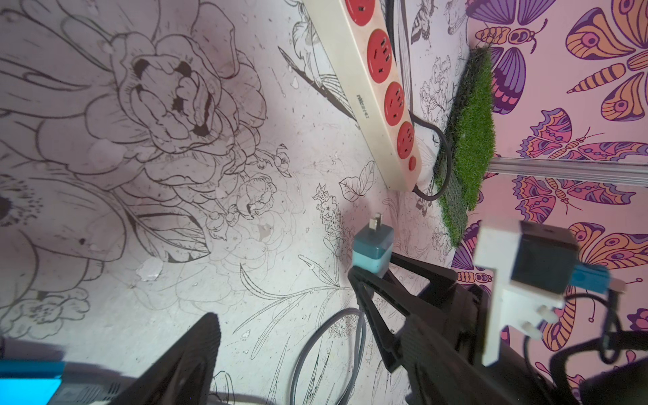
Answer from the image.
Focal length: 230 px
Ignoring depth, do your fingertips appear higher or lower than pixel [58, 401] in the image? higher
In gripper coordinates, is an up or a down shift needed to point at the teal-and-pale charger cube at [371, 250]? down
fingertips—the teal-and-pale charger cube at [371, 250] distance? 11.5 cm
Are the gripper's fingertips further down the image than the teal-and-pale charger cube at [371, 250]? yes
